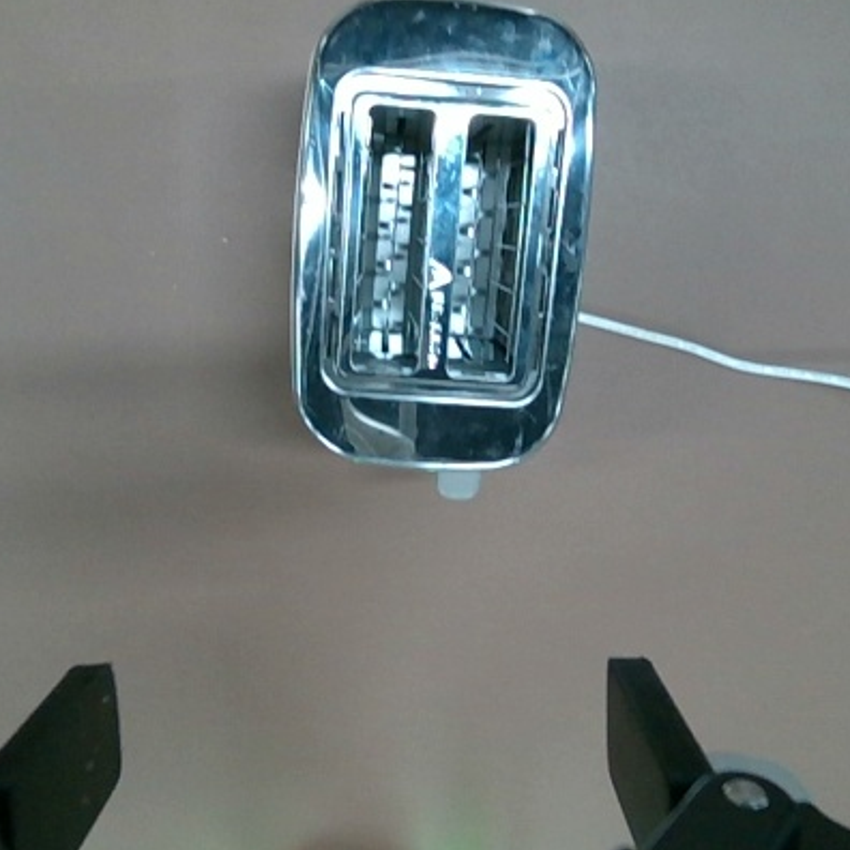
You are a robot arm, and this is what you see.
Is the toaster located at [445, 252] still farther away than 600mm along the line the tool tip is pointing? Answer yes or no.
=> No
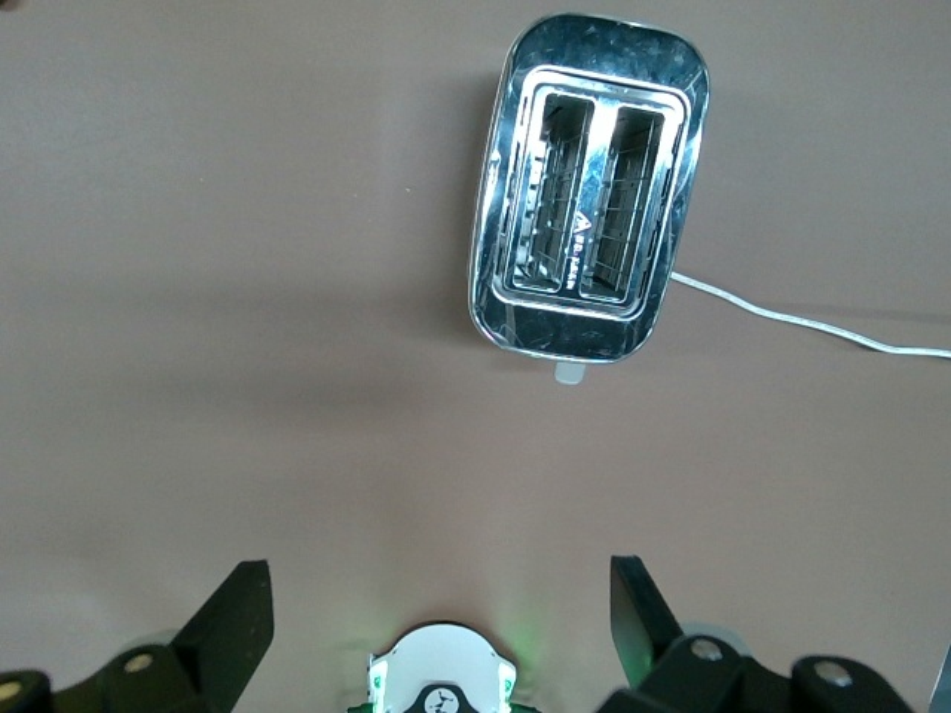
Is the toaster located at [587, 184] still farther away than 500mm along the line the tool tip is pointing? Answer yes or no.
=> No
